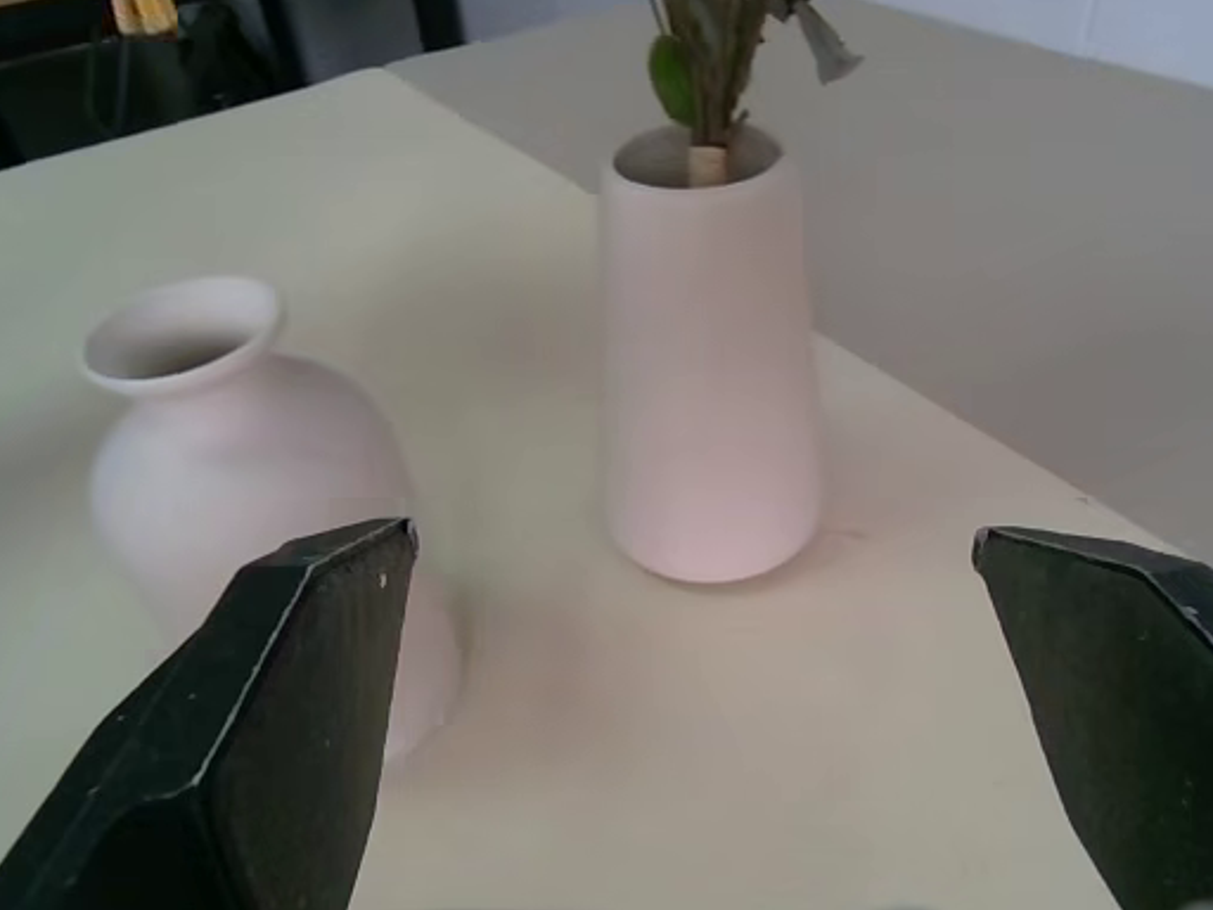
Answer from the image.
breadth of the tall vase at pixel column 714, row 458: 2.4 inches
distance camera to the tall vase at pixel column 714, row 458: 11.2 inches
